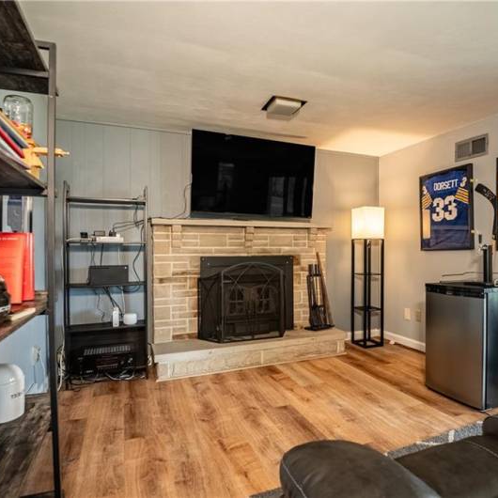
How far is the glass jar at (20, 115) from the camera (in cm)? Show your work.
Opposite edges: (27, 97), (28, 135)
Real span ≈ 18.3 cm
Span in pixels = sqrt((28 - 27)^2 + (135 - 97)^2) = 38 px
Focal length ≈ 340 px
Depth = focal length * real span / span in pixels = 340 * 18.3 / 38 = 163.7 cm
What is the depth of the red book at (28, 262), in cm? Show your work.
Opposite edges: (29, 232), (29, 301)
Real span ≈ 27.9 cm
Span in pixels = 301 - 232 = 69 px
Depth = focal length * real span / span in pixels = 340 * 27.9 / 69 = 137.5 cm
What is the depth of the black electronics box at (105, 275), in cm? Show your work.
Opposite edges: (87, 275), (129, 274)
Real span ≈ 35.6 cm
Span in pixels = sqrt((129 - 87)^2 + (275 - 274)^2) = 42 px
Depth = focal length * real span / span in pixels = 340 * 35.6 / 42 = 288.2 cm
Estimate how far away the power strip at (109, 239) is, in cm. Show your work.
Opposite edges: (94, 239), (123, 239)
Real span ≈ 24.5 cm
Span in pixels = 123 - 94 = 29 px
Depth = focal length * real span / span in pixels = 340 * 24.5 / 29 = 287.2 cm
